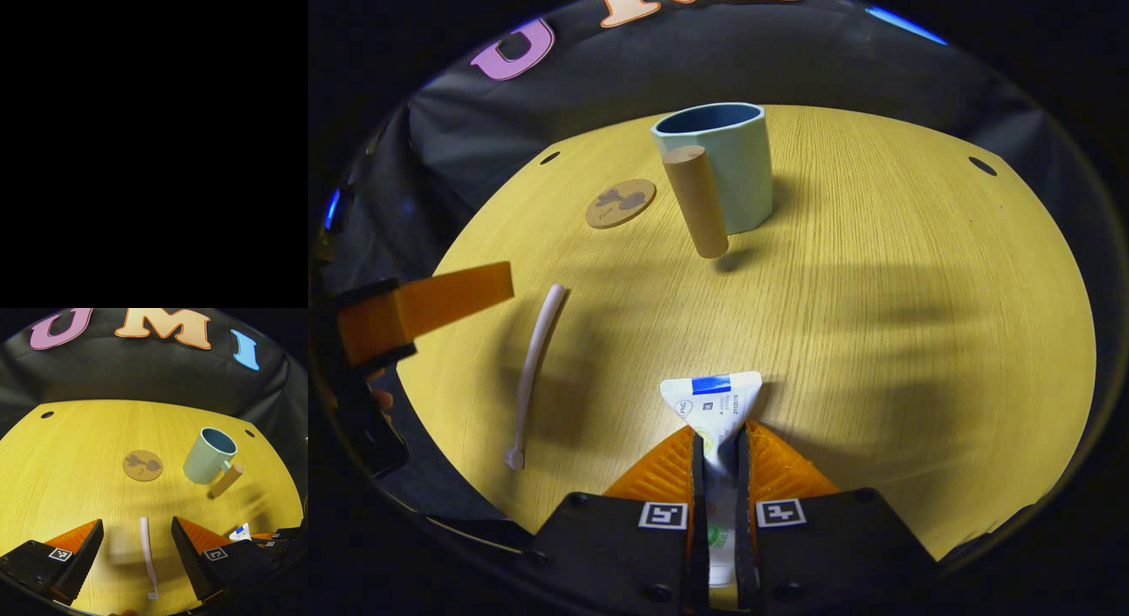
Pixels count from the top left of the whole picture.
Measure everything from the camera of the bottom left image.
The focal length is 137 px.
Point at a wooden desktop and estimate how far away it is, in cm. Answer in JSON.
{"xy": [56, 470], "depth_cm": 24.4}
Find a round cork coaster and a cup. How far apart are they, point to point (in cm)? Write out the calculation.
Round cork coaster: at (142, 465), depth: about 27.3 cm
Cup: at (209, 455), depth: about 20.3 cm
Difference across the image: about 11.1 cm
Depth difference = 27.3 - 20.3 = 7.0 cm
Straight-line distance = sqrt(difference across the image^2 + depth difference^2) = sqrt(11.1^2 + 7.0^2) = 13.1 cm
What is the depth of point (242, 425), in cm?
47.2
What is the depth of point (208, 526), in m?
0.19
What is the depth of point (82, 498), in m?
0.21
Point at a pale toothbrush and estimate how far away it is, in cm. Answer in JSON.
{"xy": [146, 552], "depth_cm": 15.9}
